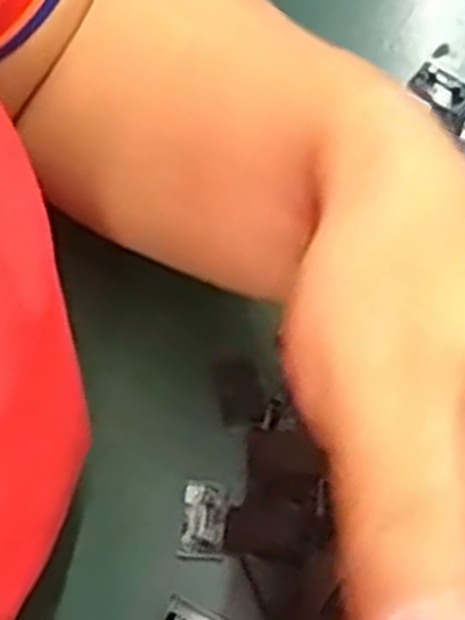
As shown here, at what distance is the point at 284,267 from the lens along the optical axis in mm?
262

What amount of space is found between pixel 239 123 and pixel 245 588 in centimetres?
15.9

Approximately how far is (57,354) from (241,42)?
0.098m

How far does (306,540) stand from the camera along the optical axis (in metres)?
0.337

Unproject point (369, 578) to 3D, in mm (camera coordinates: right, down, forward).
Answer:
(22, 42, 158)

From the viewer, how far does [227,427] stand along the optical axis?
36.3 centimetres

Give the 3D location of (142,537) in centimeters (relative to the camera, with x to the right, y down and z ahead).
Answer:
(-3.1, 7.9, 35.4)

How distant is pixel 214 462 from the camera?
0.358 m

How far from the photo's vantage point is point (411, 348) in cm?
17.5

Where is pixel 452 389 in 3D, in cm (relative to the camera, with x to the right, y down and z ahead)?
(3.8, 1.4, 17.0)

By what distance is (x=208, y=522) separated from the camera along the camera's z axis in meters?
0.346

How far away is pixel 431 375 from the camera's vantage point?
172 mm

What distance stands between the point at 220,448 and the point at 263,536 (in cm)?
3.7

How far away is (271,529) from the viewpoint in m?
0.340

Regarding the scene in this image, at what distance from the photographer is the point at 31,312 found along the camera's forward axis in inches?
9.78
